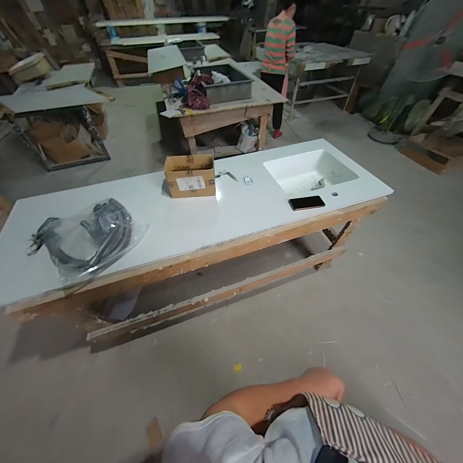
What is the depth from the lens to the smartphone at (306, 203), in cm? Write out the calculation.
Opposite edges: (290, 205), (323, 201)
Real size across the line of sight ≈ 17.2 cm
Size in the image = √((323 - 290)² + (205 - 201)²) = 33 px
Focal length ≈ 200 px
Depth = focal length × real size / size in the image = 200 × 17.2 / 33 = 104.2 cm
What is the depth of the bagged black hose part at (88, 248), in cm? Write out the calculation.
Opposite edges: (27, 256), (148, 224)
Real size across the line of sight ≈ 53.2 cm
Size in the image = √((148 - 27)² + (256 - 224)²) = 125 px
Depth = focal length × real size / size in the image = 200 × 53.2 / 125 = 85.1 cm
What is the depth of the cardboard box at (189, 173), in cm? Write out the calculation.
Opposite edges: (164, 176), (215, 176)
Real size across the line of sight ≈ 26.4 cm
Size in the image = 215 - 164 = 51 px
Depth = focal length × real size / size in the image = 200 × 26.4 / 51 = 103.5 cm
